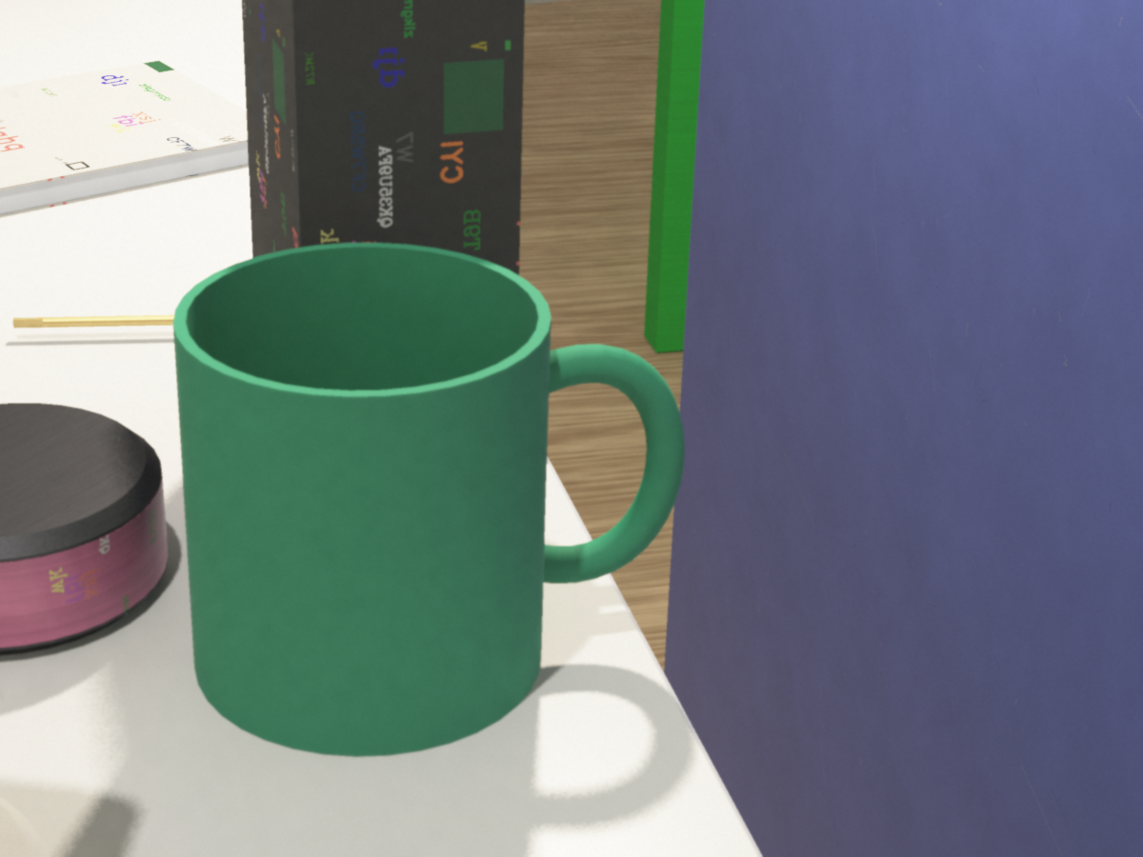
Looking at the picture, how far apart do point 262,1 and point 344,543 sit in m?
0.180

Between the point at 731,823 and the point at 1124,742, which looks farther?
the point at 1124,742

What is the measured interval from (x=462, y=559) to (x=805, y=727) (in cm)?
79.6

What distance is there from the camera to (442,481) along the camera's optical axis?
47.6 cm

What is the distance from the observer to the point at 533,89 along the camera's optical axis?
3158 millimetres

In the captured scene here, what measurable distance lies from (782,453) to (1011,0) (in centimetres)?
39.9

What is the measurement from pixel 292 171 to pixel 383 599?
0.138 metres

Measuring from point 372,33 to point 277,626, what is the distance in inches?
6.30

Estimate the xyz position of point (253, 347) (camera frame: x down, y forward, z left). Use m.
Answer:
(-0.021, 0.535, 0.082)

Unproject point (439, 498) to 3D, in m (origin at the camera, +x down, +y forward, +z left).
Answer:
(0.016, 0.478, 0.030)

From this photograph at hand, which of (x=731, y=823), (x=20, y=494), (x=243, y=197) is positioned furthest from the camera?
(x=243, y=197)

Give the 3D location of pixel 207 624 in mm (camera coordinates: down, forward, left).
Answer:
(48, 511, 89)

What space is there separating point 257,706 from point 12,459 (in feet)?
0.358

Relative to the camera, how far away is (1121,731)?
0.874 meters

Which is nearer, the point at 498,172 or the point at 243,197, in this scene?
the point at 498,172

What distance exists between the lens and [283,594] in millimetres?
487

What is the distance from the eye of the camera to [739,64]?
125.8 cm

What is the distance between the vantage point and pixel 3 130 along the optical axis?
2.826 ft

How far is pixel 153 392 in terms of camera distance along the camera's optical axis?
2.220 ft

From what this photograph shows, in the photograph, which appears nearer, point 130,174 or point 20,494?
point 20,494

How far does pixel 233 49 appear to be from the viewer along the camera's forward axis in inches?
39.79

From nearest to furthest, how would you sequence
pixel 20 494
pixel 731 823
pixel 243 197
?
pixel 731 823 < pixel 20 494 < pixel 243 197

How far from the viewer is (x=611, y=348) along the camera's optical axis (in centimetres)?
51.7
